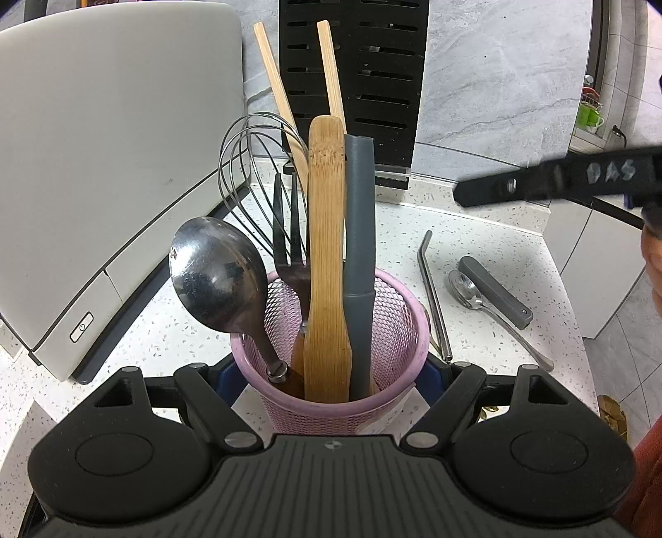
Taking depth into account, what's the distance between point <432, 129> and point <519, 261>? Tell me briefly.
Just about 196 millimetres.

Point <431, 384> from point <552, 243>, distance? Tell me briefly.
Looks like 1085 millimetres.

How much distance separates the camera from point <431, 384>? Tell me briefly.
Depth: 110 millimetres.

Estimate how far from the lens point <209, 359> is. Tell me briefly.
Point <209, 359> sits about 225 millimetres away.

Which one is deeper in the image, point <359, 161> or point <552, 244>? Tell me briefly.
Point <552, 244> is further away.

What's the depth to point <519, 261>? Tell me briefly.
Maybe 324 millimetres.

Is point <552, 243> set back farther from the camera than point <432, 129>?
yes

